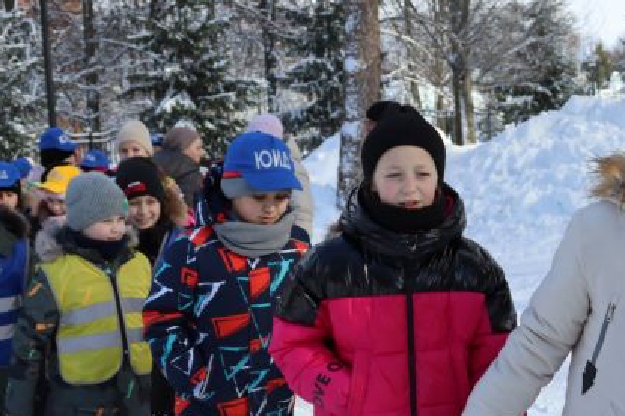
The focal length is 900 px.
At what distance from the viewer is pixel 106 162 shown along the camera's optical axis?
8.11m

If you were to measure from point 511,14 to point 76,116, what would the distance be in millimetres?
14780

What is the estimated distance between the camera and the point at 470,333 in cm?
268

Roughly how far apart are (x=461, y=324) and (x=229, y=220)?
42.1 inches

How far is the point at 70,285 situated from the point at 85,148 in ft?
68.7

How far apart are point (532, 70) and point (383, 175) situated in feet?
98.3

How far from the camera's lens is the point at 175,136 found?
6.94m

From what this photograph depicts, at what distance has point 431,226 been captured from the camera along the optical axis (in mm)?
2659

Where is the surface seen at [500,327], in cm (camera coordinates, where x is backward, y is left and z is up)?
(-271, -57, -36)

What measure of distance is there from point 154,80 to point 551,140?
11355mm

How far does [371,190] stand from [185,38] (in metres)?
20.2

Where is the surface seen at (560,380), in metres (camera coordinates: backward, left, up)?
(-6.35, -1.76, -1.22)

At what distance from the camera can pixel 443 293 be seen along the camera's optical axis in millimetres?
2619

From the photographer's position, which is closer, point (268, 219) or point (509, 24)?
point (268, 219)

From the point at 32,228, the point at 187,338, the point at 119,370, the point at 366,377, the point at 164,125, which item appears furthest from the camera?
the point at 164,125

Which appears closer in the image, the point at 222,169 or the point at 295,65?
the point at 222,169

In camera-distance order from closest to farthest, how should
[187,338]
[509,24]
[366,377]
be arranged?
[366,377] < [187,338] < [509,24]

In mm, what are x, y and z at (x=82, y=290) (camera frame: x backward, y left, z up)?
(-3792, 986, -351)

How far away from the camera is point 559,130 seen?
46.9 feet

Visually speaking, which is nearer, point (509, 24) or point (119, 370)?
point (119, 370)

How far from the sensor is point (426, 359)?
2.58 meters

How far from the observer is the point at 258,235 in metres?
3.28

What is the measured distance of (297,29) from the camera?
27163mm
